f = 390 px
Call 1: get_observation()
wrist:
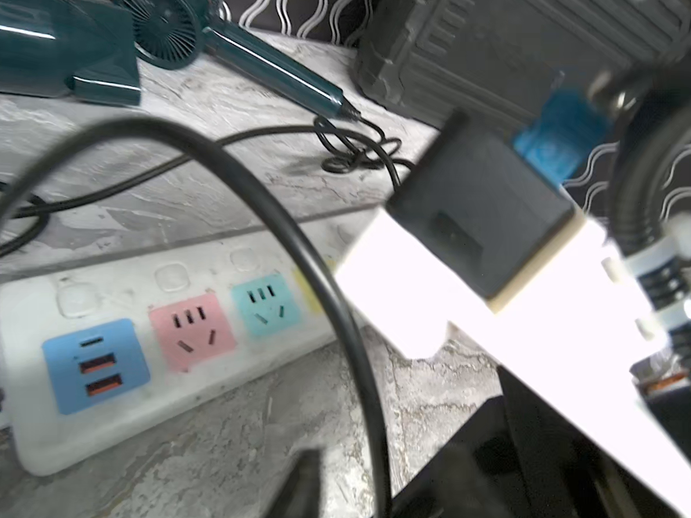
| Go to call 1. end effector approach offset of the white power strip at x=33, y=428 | 0.04 metres |
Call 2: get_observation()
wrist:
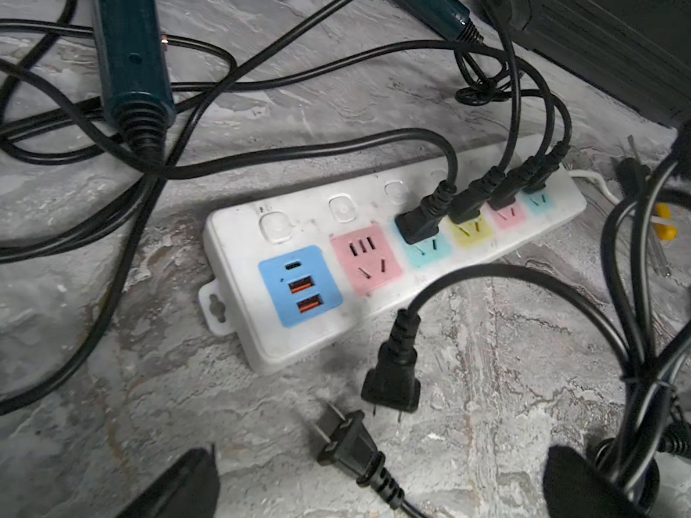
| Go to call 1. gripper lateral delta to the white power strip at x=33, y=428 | left by 0.14 metres |
